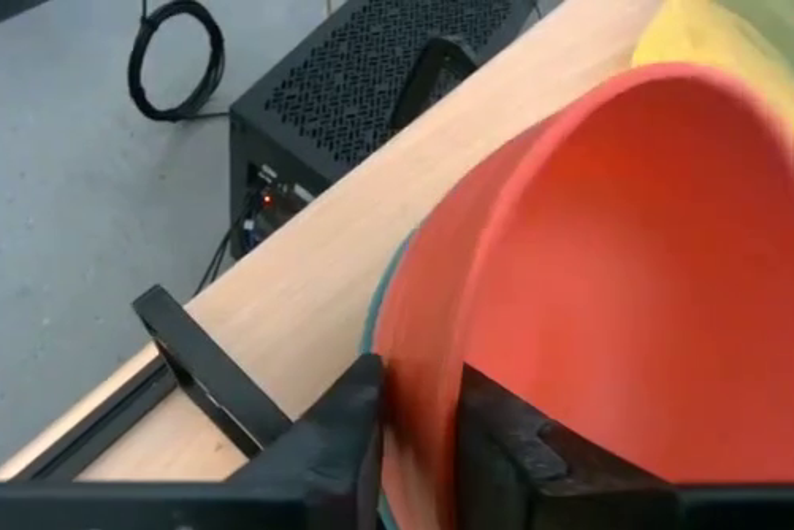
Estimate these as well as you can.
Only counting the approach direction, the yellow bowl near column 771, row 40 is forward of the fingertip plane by 22.7 cm.
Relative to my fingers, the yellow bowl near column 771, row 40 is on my right.
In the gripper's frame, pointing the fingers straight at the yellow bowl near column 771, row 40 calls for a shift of 22.2 cm right and 9.1 cm up.
